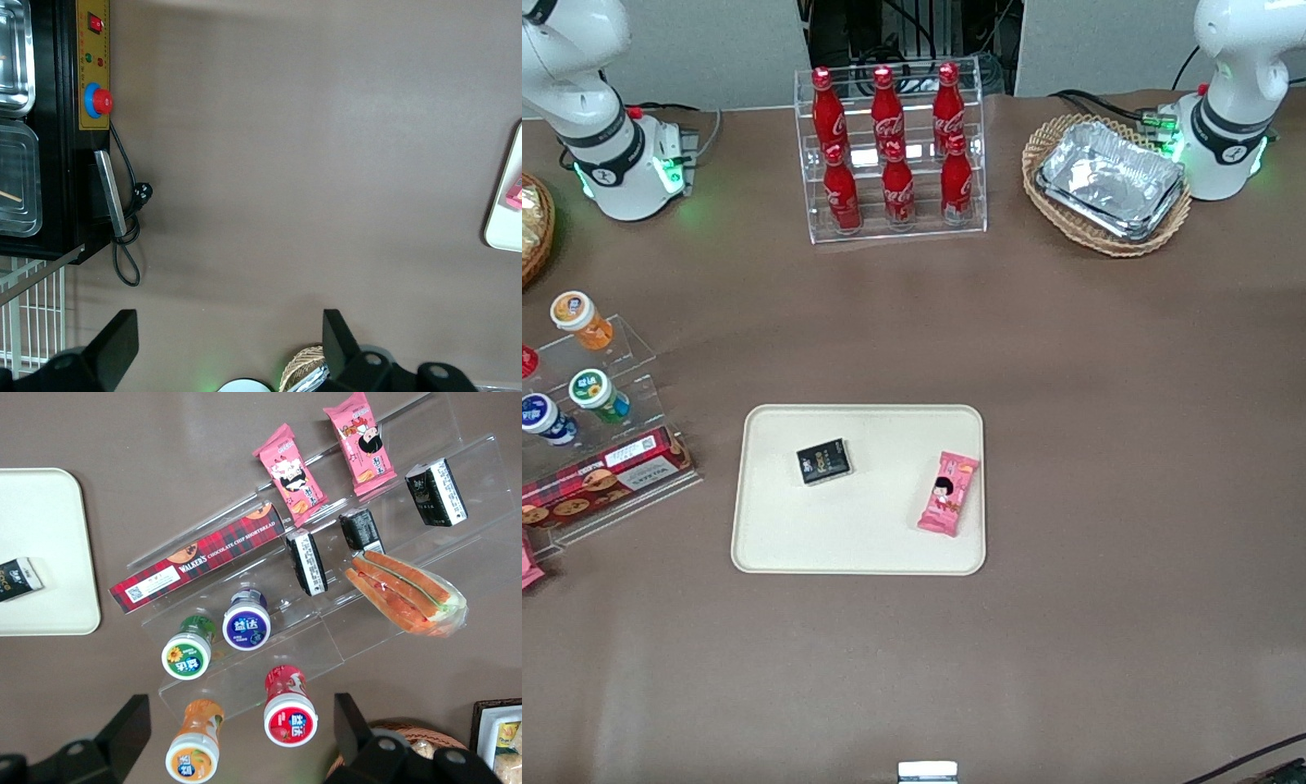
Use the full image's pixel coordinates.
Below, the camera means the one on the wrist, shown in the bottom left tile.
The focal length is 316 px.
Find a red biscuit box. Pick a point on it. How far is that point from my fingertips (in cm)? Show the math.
Where the fingertips would meet: at (244, 696), depth ≈ 15.5 cm
Red biscuit box: at (195, 559), depth ≈ 39.7 cm
Ahead = object depth − fingertip depth = 39.7 − 15.5 = 24.2 cm
Right of the fingertips ≈ -7.7 cm
Down from the fingertips ≈ -8.9 cm
Total distance = √(ahead² + right² + down²) = √(24.2² + (-7.7)² + (-8.9)²) = 26.9 cm
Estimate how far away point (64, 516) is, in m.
0.486
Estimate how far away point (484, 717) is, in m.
0.557
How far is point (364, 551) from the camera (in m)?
0.353
